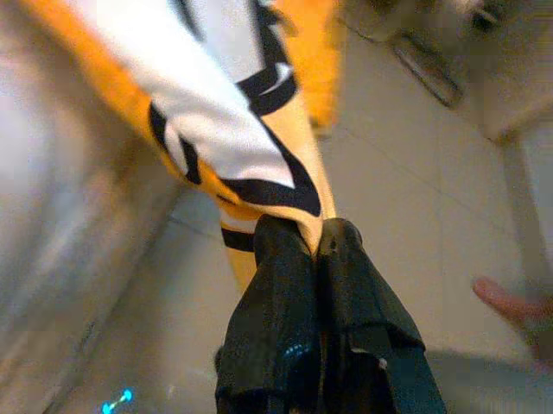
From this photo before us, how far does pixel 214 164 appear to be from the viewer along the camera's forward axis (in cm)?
8.9

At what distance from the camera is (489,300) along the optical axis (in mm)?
1027

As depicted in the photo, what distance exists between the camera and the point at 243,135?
0.282 ft

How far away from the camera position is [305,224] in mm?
83

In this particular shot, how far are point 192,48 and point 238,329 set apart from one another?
71 millimetres

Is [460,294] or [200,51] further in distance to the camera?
[460,294]

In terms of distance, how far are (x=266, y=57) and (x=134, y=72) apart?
3.9cm

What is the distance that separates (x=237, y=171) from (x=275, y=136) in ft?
0.04

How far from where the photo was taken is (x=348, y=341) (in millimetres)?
60

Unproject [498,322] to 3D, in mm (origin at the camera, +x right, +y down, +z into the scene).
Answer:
(630, 328, 1009)

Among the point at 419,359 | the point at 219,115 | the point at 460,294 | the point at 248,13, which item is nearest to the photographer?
the point at 419,359

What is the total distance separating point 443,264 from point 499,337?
0.859 ft

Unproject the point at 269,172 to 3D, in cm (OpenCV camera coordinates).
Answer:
(-0.2, -0.9, 8.6)

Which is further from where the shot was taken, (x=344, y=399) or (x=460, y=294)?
(x=460, y=294)

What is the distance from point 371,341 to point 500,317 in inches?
46.90

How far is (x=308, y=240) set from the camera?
82 mm

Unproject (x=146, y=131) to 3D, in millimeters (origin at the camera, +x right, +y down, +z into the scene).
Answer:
(-36, -21, 95)

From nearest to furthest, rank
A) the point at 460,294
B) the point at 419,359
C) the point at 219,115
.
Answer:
the point at 419,359 < the point at 219,115 < the point at 460,294

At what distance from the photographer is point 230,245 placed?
4.11 inches

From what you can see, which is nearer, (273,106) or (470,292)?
(273,106)

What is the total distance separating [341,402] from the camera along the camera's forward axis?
0.202 ft

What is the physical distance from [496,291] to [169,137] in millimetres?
1163

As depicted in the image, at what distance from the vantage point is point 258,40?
10.7cm
